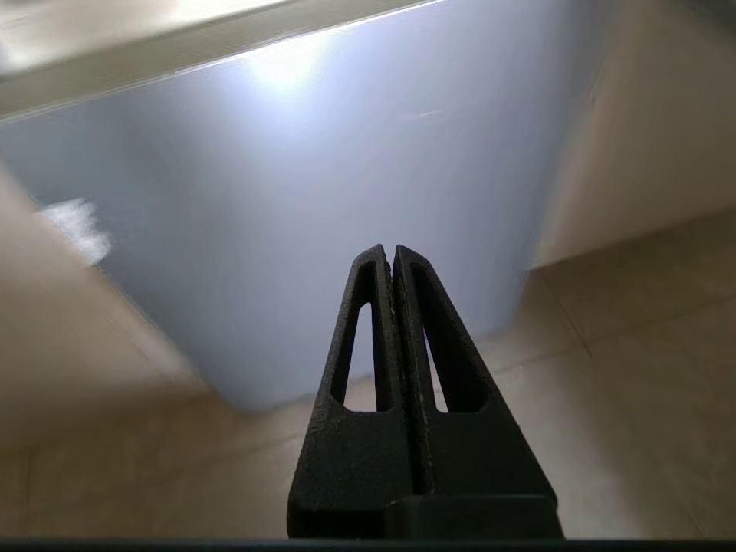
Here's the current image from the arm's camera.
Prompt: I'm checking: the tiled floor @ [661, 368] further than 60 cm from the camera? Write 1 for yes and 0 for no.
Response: 1

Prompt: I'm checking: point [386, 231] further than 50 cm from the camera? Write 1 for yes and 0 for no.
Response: 1

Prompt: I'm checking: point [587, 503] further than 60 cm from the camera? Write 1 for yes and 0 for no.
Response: 1

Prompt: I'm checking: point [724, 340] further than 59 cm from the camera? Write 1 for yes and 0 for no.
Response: 1

